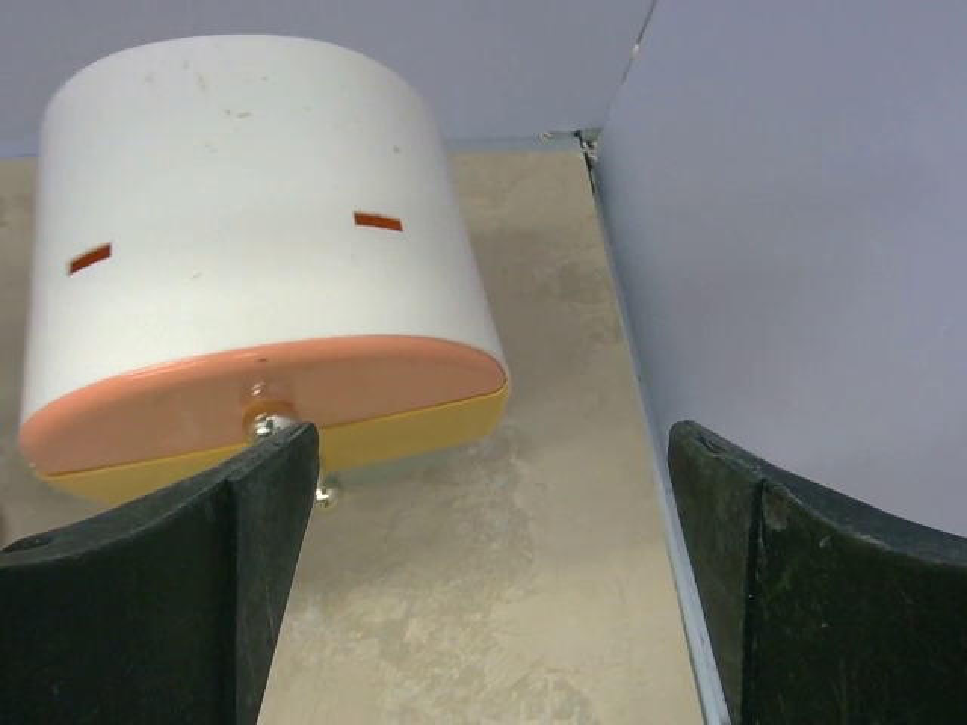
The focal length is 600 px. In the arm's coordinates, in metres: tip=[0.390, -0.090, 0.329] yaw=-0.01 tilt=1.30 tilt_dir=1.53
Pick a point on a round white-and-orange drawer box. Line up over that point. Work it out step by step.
Round white-and-orange drawer box: pixel (253, 242)
Going straight down, the gripper lands at: (445, 559)
Offset right in the image ≈ -0.087 m
Offset up in the image ≈ 0.093 m
Image right, in the arm's axes = (cos(yaw), sin(yaw)) = (cos(-0.01), sin(-0.01)) = (1.000, -0.010)
Image up, in the arm's axes = (-sin(yaw), cos(yaw)) = (0.010, 1.000)
Move = offset right * image right + offset up * image up = -0.087 * (1.000, -0.010) + 0.093 * (0.010, 1.000) = (-0.086, 0.094) m
Target = tip + move = (0.390, -0.090) + (-0.086, 0.094) = (0.304, 0.004) m
Distance to move = sqrt((-0.086)^2 + 0.094^2) = 0.127 m
Lined up already (within 0.02 m)? 0.127 >= 0.02, so no
